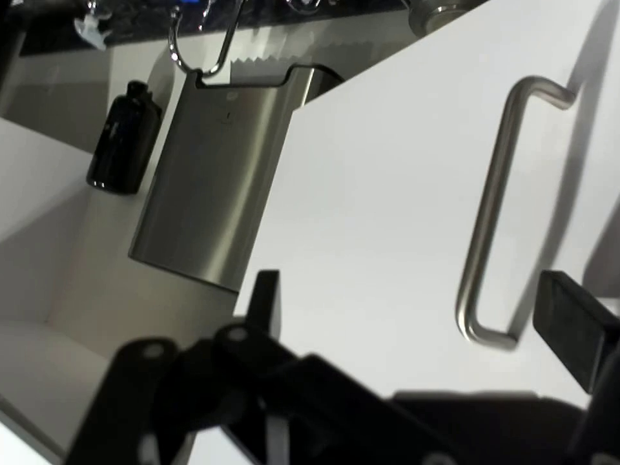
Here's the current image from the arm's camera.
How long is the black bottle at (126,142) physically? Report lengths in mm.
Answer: 305 millimetres
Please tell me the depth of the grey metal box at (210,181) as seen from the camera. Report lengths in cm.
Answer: 81 centimetres
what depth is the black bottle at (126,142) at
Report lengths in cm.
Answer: 122 centimetres
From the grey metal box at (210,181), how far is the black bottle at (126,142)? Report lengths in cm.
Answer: 53 centimetres
